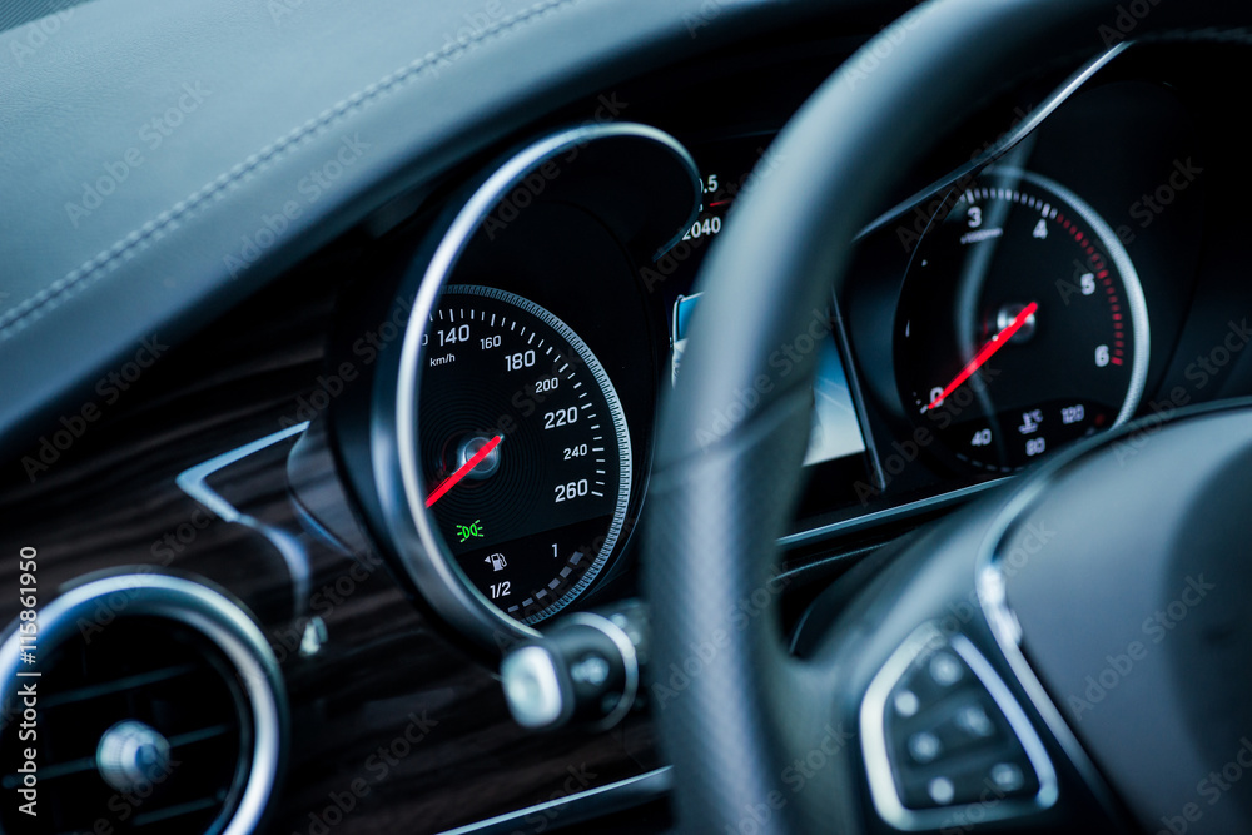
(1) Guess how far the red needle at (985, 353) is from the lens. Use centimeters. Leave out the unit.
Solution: 55.0
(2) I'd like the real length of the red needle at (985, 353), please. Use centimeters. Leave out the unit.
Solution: 4.5
